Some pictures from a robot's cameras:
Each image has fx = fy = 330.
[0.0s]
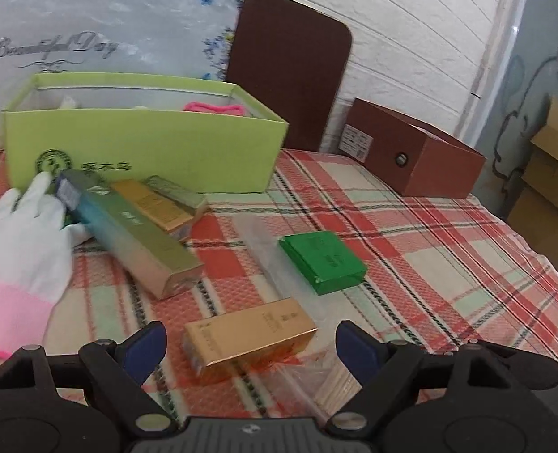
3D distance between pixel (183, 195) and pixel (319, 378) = 0.192 meters
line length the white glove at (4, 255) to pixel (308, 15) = 0.491 meters
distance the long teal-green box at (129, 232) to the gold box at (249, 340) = 0.109 meters
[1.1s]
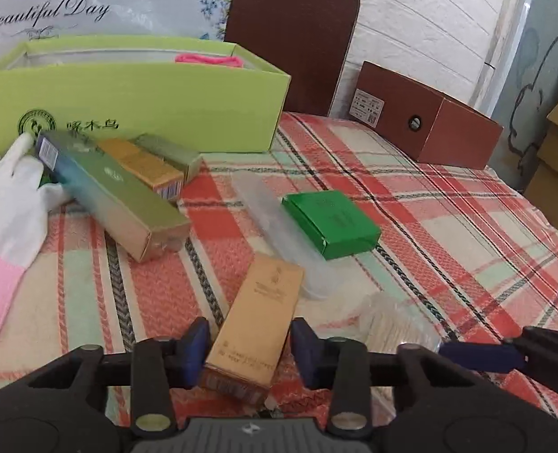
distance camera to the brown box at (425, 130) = 0.447 meters
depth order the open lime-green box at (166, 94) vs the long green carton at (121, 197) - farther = the open lime-green box
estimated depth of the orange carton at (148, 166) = 0.228 meters
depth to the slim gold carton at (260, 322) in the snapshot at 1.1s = 0.140 meters
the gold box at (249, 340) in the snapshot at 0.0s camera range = 0.181 meters
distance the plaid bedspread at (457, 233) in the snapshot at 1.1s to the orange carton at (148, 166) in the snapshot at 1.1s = 0.327 meters
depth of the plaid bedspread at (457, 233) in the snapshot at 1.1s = 0.346 meters
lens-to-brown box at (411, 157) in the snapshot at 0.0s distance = 0.492 meters
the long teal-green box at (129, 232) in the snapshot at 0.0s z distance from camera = 0.211 meters
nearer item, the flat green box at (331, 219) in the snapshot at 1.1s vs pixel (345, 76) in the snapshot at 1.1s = the flat green box at (331, 219) in the snapshot at 1.1s
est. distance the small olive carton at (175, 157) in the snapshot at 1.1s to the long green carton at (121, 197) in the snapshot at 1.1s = 0.082 meters
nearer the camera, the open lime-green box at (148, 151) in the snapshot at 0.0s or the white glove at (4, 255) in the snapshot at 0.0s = the white glove
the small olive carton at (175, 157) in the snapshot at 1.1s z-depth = 0.253 meters
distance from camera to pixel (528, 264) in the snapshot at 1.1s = 0.353 meters
